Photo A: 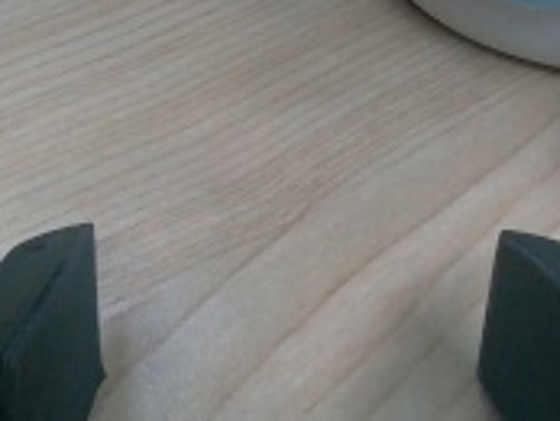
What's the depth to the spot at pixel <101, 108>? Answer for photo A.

The spot at pixel <101, 108> sits about 129mm away.

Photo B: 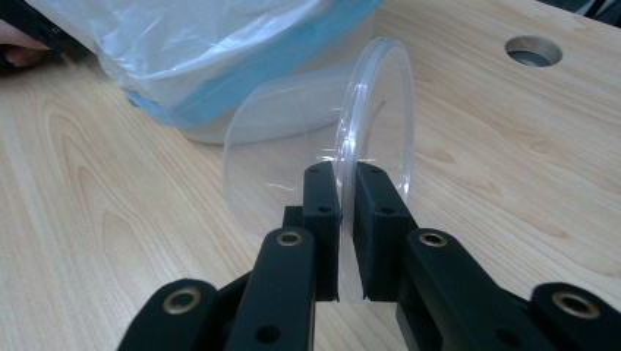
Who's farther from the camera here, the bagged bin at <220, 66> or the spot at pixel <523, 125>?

I think the spot at pixel <523, 125>.

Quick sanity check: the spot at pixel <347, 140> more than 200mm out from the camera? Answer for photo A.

no

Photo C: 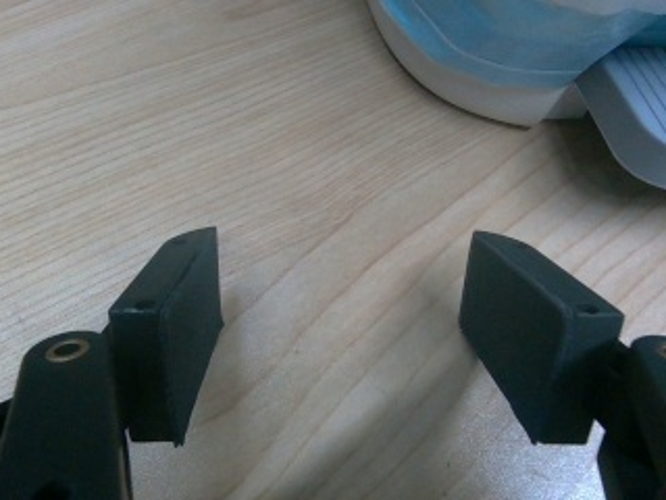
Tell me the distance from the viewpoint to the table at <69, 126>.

Close to 128mm.

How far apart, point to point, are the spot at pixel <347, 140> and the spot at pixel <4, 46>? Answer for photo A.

69mm

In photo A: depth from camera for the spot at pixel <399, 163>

127mm.

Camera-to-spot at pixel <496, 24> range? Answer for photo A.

133mm from the camera.

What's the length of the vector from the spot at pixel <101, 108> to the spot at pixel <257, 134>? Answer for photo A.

Around 29mm, point to point.

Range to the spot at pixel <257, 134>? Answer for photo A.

Depth: 128mm.

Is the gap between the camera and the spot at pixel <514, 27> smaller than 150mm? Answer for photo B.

no

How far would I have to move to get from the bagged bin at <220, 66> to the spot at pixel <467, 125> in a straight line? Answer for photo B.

Roughly 203mm in a straight line.

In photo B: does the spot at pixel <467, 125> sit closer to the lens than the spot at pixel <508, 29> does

yes

